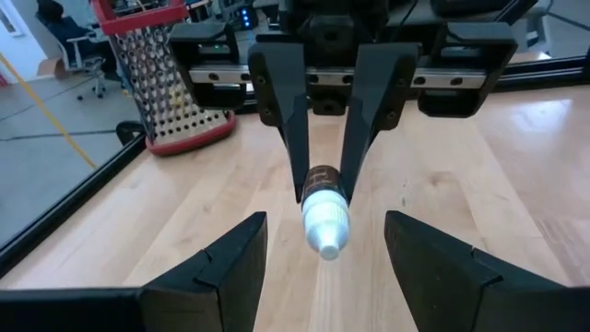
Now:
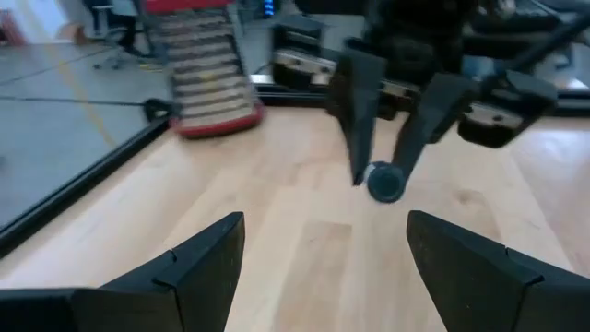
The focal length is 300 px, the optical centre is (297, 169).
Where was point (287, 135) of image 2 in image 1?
[260, 140]
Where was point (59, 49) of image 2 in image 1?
[41, 85]
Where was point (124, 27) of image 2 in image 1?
[100, 55]
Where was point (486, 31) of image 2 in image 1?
[444, 15]
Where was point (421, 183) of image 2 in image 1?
[393, 170]
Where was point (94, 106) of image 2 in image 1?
[81, 137]
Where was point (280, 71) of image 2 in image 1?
moved
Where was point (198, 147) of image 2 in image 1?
[175, 162]
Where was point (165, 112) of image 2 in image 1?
[138, 133]
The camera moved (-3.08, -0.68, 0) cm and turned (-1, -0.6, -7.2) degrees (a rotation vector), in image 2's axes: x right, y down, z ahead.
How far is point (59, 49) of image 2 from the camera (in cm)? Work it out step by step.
In image 1: (41, 85)
Lens distortion: small
Without the rotation = (41, 85) rotated by (1, 0.6, 7.2) degrees = (58, 49)
Disparity in x = 58 - 59 = -1 px, too small to triangulate
Depth by eye ≈ 508.6 cm
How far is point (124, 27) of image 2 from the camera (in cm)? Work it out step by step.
In image 1: (100, 55)
Lens distortion: small
Without the rotation = (100, 55) rotated by (1, 0.6, 7.2) degrees = (119, 26)
Disparity in x = 119 - 124 = -5 px, too small to triangulate
Depth by eye ≈ 398.7 cm
